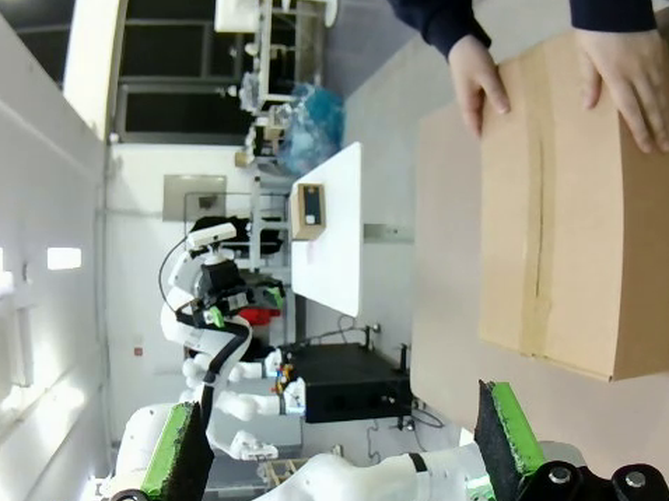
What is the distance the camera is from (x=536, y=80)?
560 millimetres

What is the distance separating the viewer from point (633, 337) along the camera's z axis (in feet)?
1.449

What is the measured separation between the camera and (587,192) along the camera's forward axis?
0.486 metres

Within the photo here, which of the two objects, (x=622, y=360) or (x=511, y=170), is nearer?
(x=622, y=360)

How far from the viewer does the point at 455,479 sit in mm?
985

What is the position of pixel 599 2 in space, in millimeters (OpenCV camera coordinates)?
(256, -243, 405)

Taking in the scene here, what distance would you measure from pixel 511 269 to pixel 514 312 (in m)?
0.055

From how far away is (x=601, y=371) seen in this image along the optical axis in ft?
1.480

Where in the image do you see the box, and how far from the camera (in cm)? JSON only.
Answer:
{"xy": [585, 207], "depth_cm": 49.0}

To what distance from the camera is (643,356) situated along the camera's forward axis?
0.448m

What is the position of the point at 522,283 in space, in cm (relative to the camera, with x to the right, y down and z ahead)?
(23.1, 3.7, 59.7)

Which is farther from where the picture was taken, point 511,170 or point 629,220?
point 511,170

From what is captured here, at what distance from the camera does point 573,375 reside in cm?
67.0

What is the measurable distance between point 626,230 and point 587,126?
4.68 inches

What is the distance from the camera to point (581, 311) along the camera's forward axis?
0.490m

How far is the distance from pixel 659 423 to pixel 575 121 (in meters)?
0.351

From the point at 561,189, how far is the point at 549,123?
80 mm
